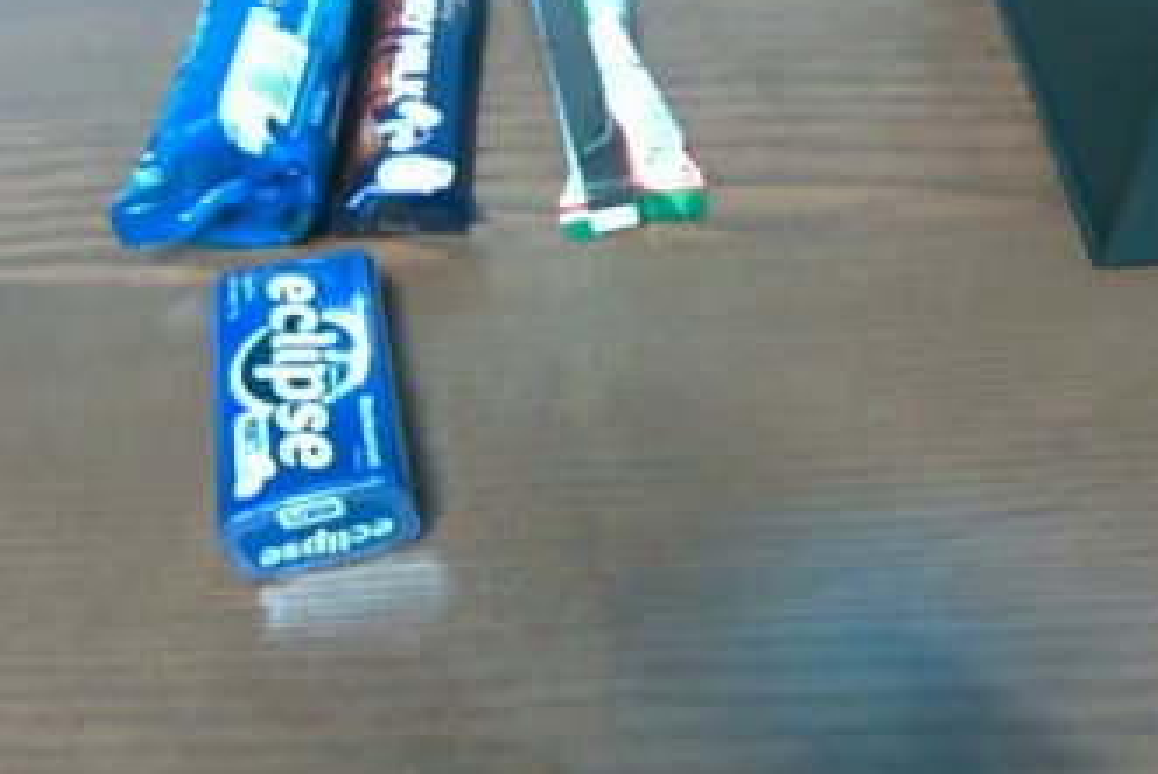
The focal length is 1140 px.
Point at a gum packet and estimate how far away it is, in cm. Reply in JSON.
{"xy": [313, 415], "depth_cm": 24.3}
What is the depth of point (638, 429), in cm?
26.7
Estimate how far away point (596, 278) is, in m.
0.30
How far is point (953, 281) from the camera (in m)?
0.29
